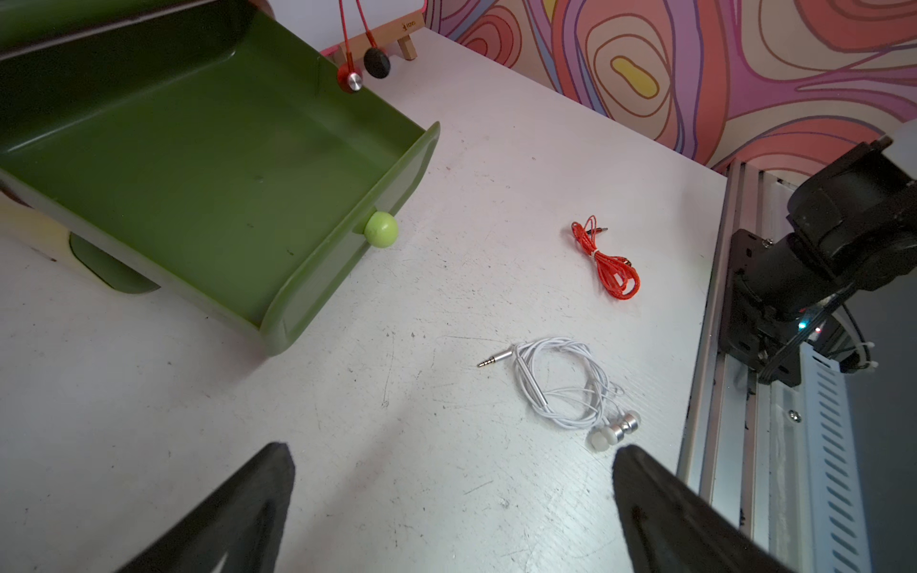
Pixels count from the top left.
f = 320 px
In the wrist camera view, aligning the jaws with the round knob at (380,231) takes a move of 5.3 centimetres to the left and 1.9 centimetres up.
